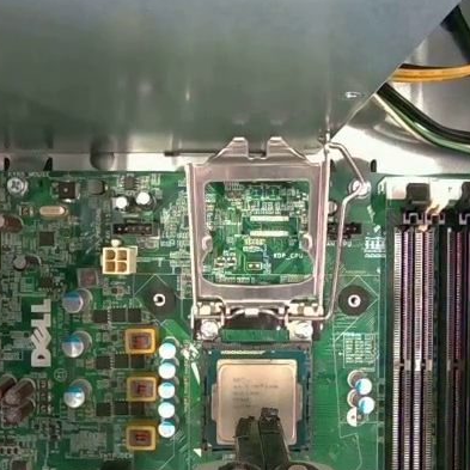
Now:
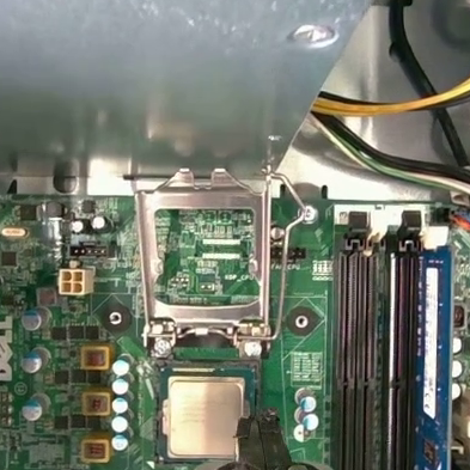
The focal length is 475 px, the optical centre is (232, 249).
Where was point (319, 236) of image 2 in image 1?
[372, 211]
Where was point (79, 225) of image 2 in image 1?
[123, 201]
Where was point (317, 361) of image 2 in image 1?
[370, 342]
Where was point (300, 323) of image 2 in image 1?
[353, 302]
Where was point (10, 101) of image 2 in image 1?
[88, 42]
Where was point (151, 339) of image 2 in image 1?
[197, 320]
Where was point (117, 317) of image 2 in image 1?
[161, 299]
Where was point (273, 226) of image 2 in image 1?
[329, 199]
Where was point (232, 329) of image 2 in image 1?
[283, 309]
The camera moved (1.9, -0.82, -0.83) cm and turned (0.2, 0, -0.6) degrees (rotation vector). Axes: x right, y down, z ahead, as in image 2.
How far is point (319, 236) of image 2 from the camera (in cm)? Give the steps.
Match in image 1: (372, 211)
Lens distortion: small
With the camera's turn undone = (372, 211) rotated by (-0.2, 0, 0.6) degrees = (372, 214)
Parallax in x = 372 - 319 = 53 px
Pixels from centre = 372 - 232 = 140 px
Depth = (focal length * move right - pixels from centre * move ahead) / parallax = (475 * 1.9 - 140 * (-0.83)) / 53 = (902.5 - (-116.2)) / 53 = 1018.7 / 53 = 19.2 cm
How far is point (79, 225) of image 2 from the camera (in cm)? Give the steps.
Match in image 1: (123, 201)
Lens distortion: small
With the camera's turn undone = (123, 201) rotated by (-0.2, 0, 0.6) degrees = (124, 202)
Parallax in x = 124 - 79 = 45 px
Pixels from centre = 124 - 232 = -108 px
Depth = (focal length * move right - pixels from centre * move ahead) / parallax = (475 * 1.9 - (-108) * (-0.83)) / 45 = (902.5 - 89.64) / 45 = 812.86 / 45 = 18.1 cm
